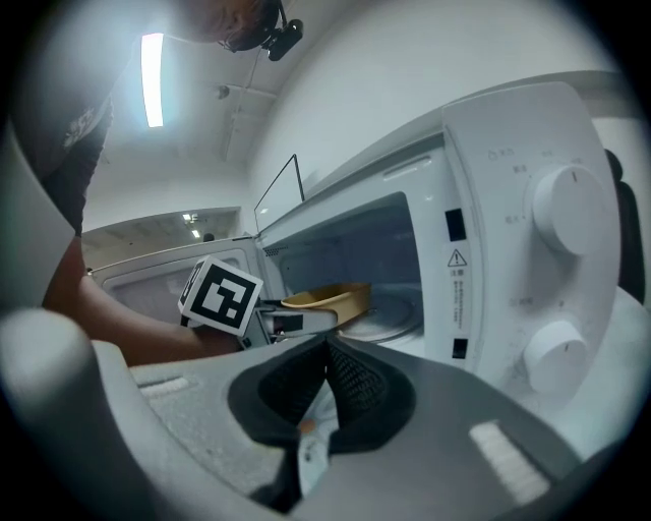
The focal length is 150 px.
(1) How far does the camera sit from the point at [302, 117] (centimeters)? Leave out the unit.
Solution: 111
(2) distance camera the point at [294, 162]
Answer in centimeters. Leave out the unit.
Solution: 104
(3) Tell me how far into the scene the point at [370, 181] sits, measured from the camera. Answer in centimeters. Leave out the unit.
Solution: 13
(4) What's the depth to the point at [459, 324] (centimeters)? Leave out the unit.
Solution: 10
